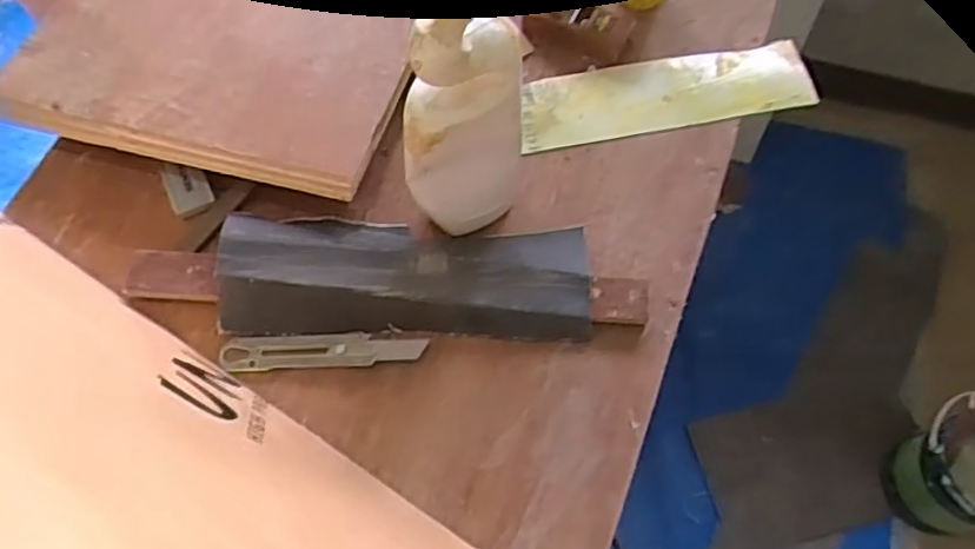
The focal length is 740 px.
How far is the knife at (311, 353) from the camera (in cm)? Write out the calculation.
Opposite edges: (218, 355), (425, 349)
True size across the line of sight ≈ 17.2 cm
Apparent size = √((425 - 218)² + (355 - 349)²) = 207 px
Depth = focal length · true size / apparent size = 740 · 17.2 / 207 = 61.5 cm
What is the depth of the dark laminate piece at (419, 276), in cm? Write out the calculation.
Opposite edges: (215, 274), (591, 281)
True size across the line of sight ≈ 31.7 cm
Apparent size = √((591 - 215)² + (281 - 274)²) = 376 px
Depth = focal length · true size / apparent size = 740 · 31.7 / 376 = 62.4 cm
